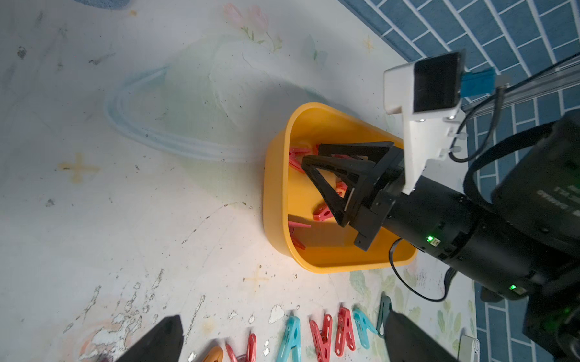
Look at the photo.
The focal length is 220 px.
### the depth at the surface at 457,7?
About 0.431 m from the camera.

### Depth reading at the surface at 489,215?
Its depth is about 0.163 m.

### distance camera the surface at 107,360
Estimated at 0.159 m.

### Need to know if the surface at 243,141 is further from the camera than the surface at 150,211. Yes or no?
Yes

